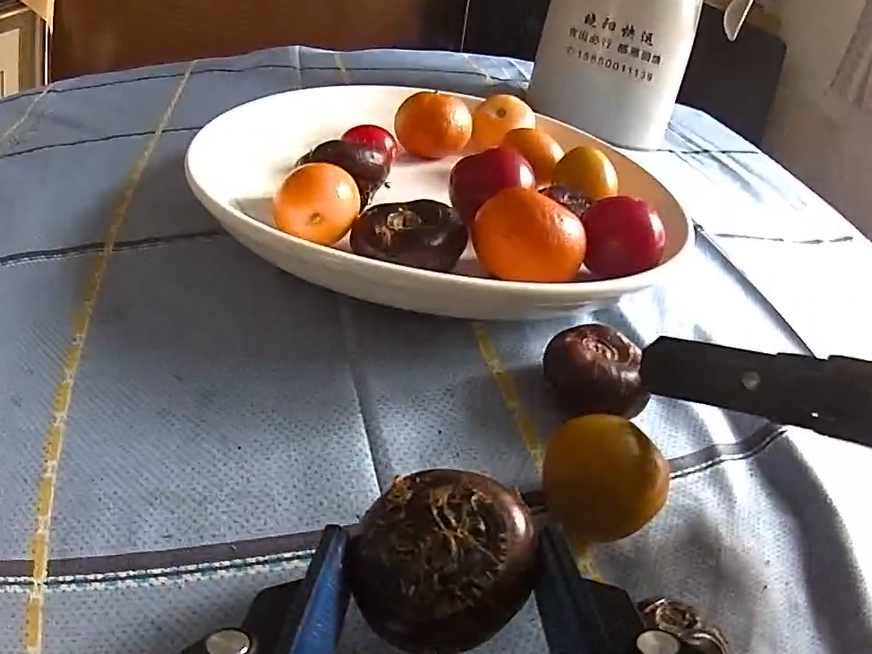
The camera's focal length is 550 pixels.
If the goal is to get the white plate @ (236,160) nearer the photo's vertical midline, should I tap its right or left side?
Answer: left
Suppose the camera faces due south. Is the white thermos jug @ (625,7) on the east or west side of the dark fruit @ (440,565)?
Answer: west
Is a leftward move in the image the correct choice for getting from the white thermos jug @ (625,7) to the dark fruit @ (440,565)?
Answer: yes
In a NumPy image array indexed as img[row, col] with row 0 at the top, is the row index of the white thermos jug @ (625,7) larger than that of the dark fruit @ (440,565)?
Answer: no
